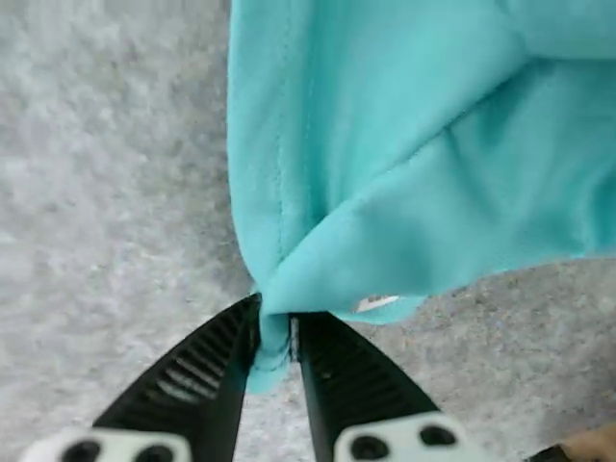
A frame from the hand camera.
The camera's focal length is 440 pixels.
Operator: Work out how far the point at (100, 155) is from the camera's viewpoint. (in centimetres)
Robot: 10.7 cm
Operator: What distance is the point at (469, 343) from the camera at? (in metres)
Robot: 0.140 m
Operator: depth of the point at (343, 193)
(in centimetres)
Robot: 11.1 cm
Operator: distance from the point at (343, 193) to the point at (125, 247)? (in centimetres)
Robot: 6.0 cm
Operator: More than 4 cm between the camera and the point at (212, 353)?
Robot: yes
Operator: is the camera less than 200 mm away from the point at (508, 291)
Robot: yes
